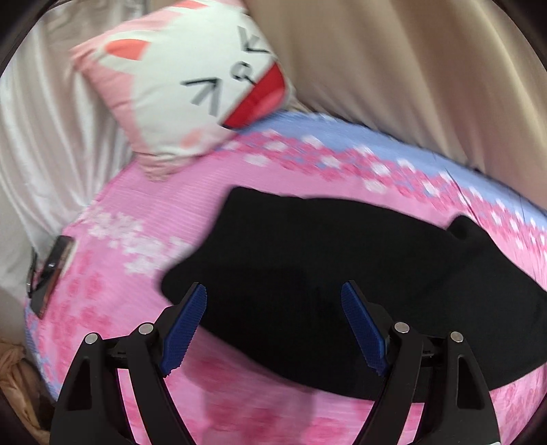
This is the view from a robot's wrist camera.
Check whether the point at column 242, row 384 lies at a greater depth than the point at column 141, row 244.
no
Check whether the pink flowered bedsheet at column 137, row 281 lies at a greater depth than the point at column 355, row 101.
no
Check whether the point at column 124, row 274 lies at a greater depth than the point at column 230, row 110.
no
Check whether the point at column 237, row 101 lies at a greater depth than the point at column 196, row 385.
yes
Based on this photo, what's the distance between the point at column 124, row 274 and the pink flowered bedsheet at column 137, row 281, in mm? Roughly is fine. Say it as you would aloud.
twenty-five millimetres
